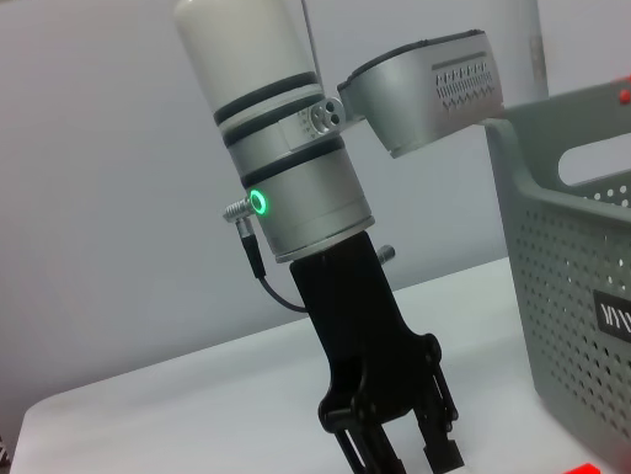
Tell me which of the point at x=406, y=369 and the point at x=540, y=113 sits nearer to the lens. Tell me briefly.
The point at x=406, y=369 is closer to the camera.

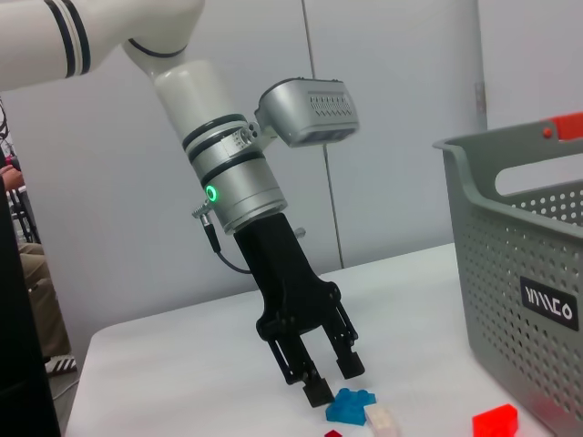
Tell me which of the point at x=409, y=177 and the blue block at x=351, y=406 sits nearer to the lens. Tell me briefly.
The blue block at x=351, y=406 is closer to the camera.

